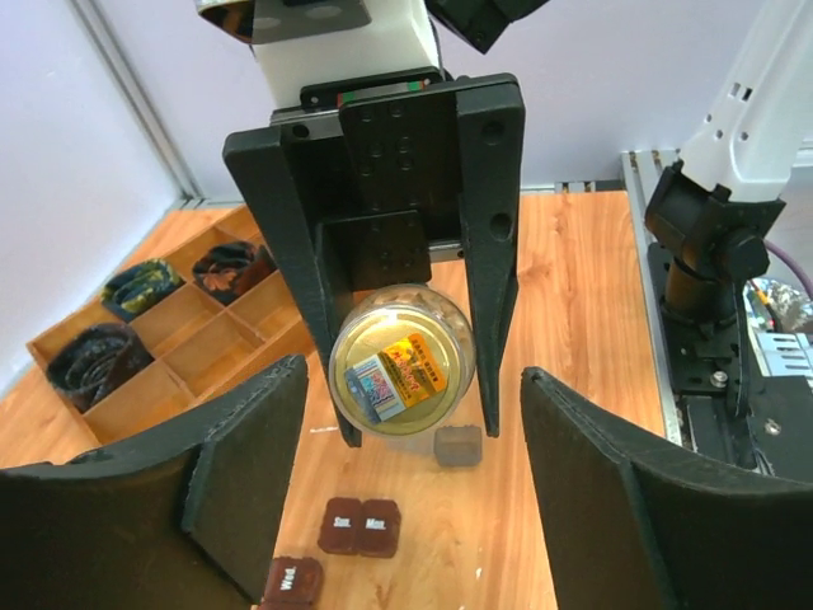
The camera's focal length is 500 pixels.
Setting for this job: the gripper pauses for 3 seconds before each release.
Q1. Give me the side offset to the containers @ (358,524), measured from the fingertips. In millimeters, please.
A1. Should be 41 millimeters to the left.

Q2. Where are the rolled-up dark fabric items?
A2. They are in the compartments of the wooden tray.

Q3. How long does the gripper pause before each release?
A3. 3 seconds

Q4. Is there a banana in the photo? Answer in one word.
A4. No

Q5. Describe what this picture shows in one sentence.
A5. A black robot gripper holds a round jar with a gold lid above a wooden table, with a divided wooden tray and small brown labelled boxes nearby.

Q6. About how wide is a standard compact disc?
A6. A standard compact disc is about 12 centimetres wide.

